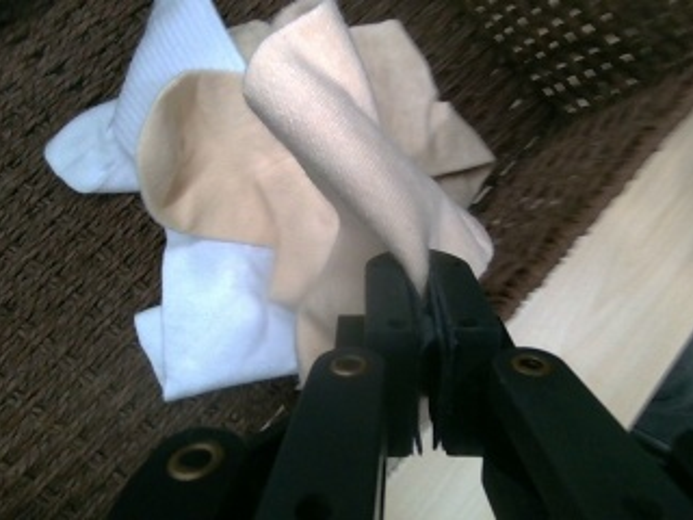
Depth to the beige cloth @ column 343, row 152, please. About 9.6 cm
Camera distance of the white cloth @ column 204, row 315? About 22.7 cm
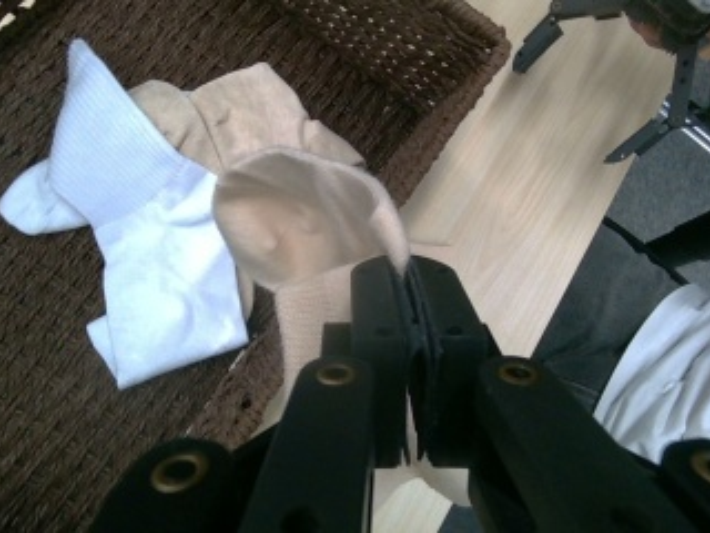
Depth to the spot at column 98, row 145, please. About 27.9 cm
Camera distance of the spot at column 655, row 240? About 65.3 cm
